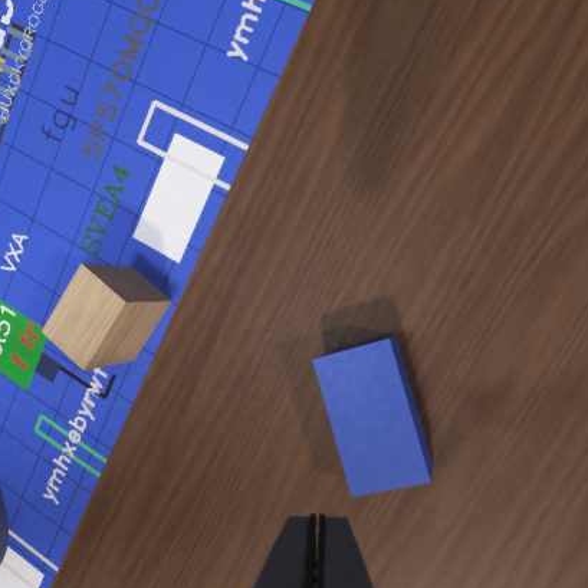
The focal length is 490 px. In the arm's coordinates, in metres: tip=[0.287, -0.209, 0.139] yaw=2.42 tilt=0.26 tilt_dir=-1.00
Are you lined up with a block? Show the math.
Block: pixel (374, 417)
Going straight down, the gripper lands at: (377, 433)
Error right in the picture ≈ -0.002 m
Error up in the picture ≈ 0.008 m
Picture right, in the arm's axes = (cos(yaw), sin(yaw)) = (cos(2.42), sin(2.42)) = (-0.751, 0.661)
Picture up, in the arm's axes = (-sin(yaw), cos(yaw)) = (-0.661, -0.751)
Move = error right × picture right + error up × picture up = -0.002 × (-0.751, 0.661) + 0.008 × (-0.661, -0.751) = (-0.004, -0.007) m
Goal = tip + move = (0.287, -0.209) + (-0.004, -0.007) = (0.283, -0.216) m
Length of the move = √((-0.004)² + (-0.007)²) = 0.008 m
Lined up (within 0.02 m)? 0.008 < 0.02, so yes
